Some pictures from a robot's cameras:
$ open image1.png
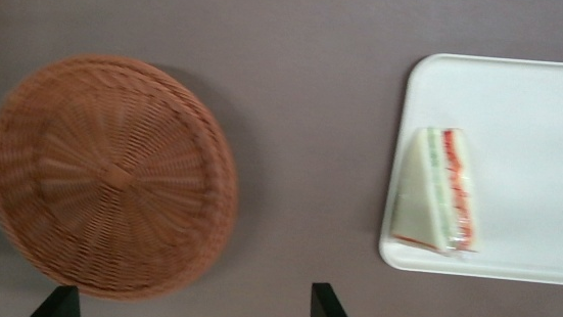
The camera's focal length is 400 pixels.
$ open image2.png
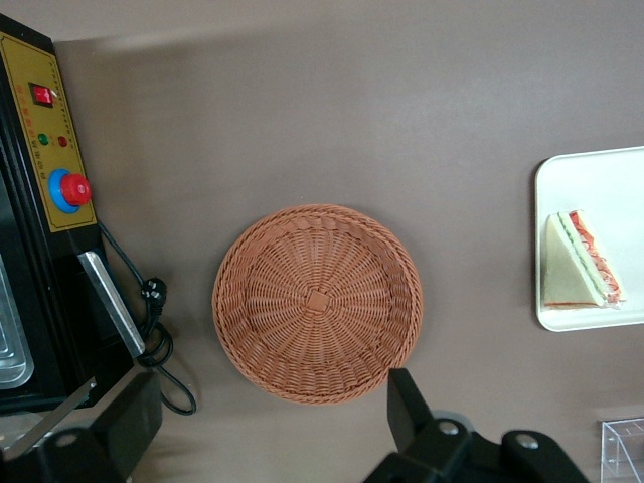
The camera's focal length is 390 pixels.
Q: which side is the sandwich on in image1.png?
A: Right.
